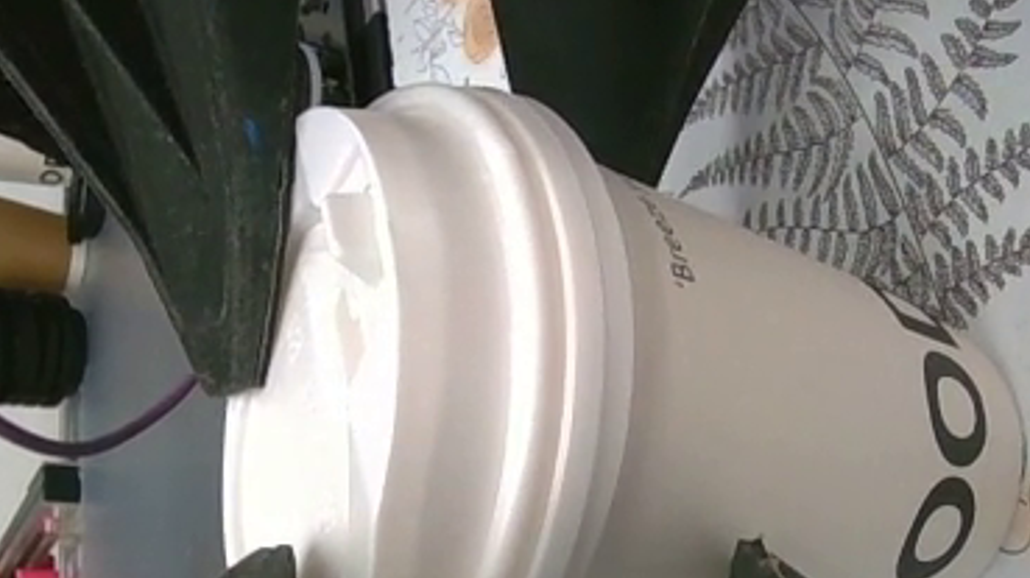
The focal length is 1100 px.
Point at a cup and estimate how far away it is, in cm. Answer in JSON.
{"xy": [556, 386], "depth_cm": 12.7}
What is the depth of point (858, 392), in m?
0.166
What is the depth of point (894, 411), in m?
0.171
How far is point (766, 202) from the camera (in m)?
0.253
